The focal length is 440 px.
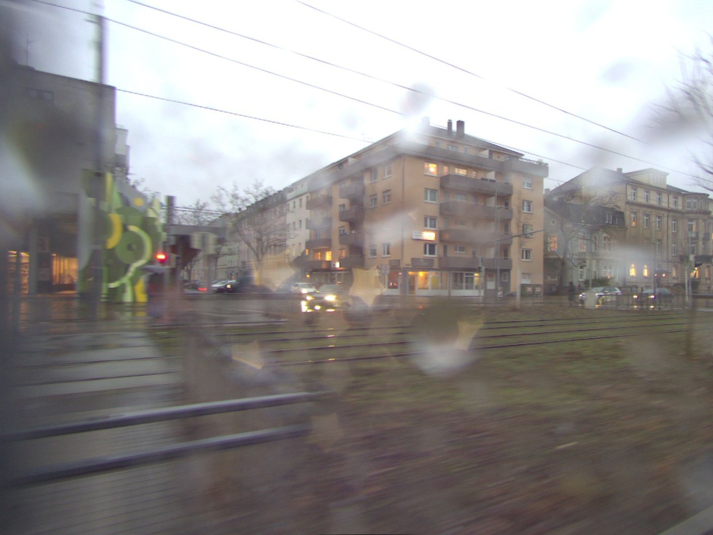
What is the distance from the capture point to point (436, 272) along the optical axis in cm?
4697

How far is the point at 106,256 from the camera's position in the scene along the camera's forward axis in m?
29.3

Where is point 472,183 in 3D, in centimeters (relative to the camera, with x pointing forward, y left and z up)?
(4719, -1256, 872)

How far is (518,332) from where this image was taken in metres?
12.1

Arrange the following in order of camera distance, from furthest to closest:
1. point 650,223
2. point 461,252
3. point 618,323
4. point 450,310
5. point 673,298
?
1. point 650,223
2. point 461,252
3. point 673,298
4. point 450,310
5. point 618,323

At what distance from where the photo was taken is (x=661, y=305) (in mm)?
24763

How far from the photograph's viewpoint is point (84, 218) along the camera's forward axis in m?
28.7

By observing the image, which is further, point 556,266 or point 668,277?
point 668,277

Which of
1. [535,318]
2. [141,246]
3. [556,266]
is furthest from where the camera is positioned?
[556,266]

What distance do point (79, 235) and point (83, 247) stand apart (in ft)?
2.48

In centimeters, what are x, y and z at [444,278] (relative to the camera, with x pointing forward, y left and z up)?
(4791, -965, -115)

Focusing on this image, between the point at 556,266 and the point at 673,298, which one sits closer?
the point at 673,298

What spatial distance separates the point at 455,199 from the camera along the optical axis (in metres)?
45.7

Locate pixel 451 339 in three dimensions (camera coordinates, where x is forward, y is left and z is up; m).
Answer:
(10.68, -2.32, -1.70)

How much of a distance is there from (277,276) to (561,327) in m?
67.4

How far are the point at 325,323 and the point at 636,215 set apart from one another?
68.5 meters

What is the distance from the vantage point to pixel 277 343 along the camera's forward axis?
31.4ft

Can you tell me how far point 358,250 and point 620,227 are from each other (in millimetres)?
39879

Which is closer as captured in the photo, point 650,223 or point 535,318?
point 535,318

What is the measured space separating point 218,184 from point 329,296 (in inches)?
654

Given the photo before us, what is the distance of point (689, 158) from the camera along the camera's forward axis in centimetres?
787

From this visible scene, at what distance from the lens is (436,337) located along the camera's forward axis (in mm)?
10950

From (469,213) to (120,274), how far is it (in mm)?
34895
